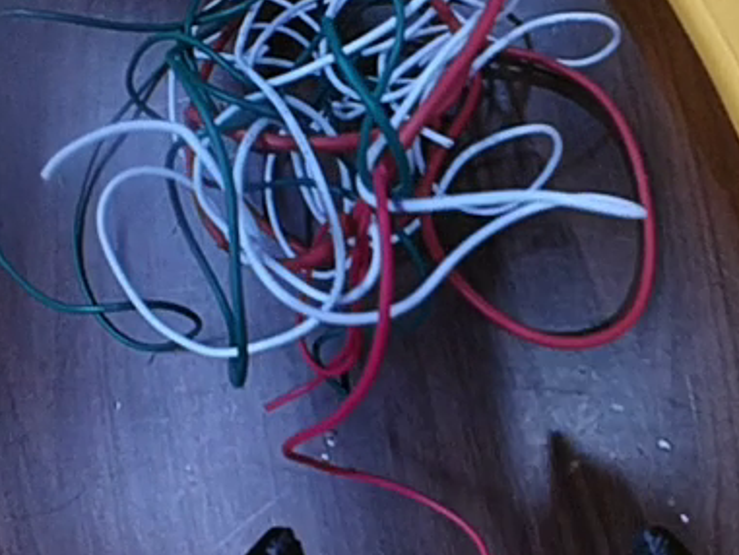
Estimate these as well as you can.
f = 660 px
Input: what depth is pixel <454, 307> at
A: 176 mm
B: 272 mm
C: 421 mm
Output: A: 176 mm
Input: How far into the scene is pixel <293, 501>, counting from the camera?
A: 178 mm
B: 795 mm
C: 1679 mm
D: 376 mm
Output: A: 178 mm
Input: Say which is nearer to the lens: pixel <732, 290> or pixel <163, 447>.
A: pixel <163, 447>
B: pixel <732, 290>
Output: B: pixel <732, 290>
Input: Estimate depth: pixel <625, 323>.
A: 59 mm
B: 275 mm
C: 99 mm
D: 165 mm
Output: D: 165 mm
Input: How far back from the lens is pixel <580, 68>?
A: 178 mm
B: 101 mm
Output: A: 178 mm
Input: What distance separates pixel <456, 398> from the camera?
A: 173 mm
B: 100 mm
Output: A: 173 mm
